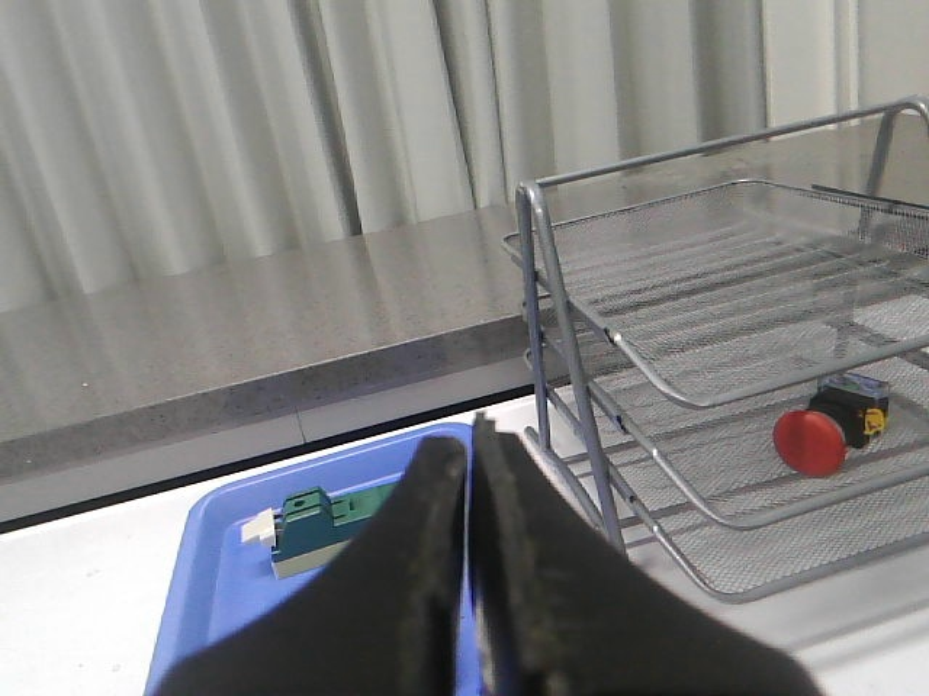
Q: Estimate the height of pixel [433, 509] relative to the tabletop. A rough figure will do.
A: About 31 centimetres.
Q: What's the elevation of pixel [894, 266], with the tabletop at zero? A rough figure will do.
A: About 15 centimetres.
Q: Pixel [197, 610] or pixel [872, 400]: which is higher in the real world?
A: Pixel [872, 400].
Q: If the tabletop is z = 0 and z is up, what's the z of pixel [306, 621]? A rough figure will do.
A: About 32 centimetres.
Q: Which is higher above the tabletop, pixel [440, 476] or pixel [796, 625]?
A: Pixel [440, 476].
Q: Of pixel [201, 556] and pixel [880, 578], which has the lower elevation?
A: Pixel [880, 578].
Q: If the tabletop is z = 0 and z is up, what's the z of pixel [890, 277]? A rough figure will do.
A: About 14 centimetres.
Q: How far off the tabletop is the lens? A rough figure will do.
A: About 36 centimetres.
